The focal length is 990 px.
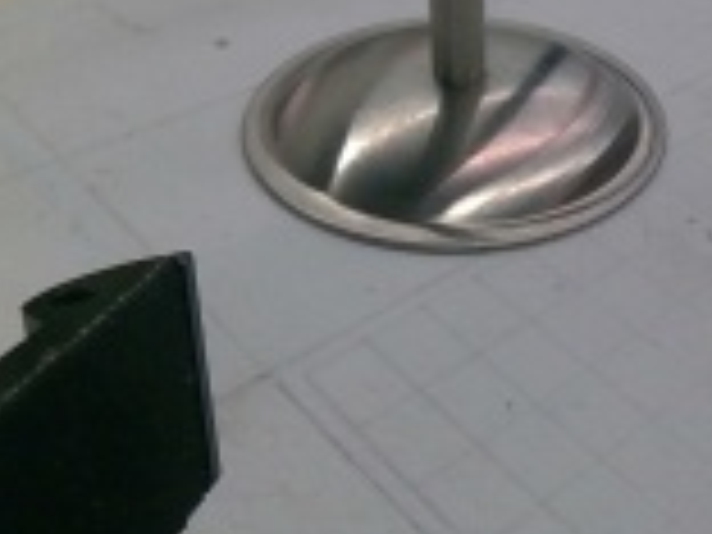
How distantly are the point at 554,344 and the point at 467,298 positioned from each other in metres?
0.03

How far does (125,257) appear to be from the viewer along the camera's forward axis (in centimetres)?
30.6

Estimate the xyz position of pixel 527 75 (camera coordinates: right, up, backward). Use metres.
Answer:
(0.063, 0.071, -0.361)

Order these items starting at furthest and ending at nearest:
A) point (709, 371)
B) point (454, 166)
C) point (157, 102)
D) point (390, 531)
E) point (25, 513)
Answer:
point (157, 102), point (454, 166), point (709, 371), point (390, 531), point (25, 513)

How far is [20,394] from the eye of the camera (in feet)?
0.24

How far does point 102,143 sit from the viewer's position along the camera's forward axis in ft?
1.15

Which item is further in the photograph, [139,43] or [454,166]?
[139,43]

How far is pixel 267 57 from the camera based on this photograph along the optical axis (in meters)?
0.39

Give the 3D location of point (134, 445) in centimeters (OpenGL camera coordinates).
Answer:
(-1.7, -1.4, -8.6)

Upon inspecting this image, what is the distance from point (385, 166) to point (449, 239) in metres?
0.04

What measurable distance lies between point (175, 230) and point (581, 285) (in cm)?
12.2

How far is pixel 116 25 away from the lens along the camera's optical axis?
16.31 inches

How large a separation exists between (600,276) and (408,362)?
2.52 inches

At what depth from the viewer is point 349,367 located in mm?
266

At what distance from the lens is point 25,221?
0.32 metres

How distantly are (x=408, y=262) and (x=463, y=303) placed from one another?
0.92 inches

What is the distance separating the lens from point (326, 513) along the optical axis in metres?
0.23

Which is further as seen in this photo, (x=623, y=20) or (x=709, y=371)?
(x=623, y=20)

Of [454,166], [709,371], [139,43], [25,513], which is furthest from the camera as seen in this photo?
[139,43]

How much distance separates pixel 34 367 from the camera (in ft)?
0.25

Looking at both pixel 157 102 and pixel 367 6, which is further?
pixel 367 6

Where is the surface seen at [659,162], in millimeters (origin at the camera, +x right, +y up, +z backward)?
(103, 36, -325)

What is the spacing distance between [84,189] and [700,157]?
7.89 inches
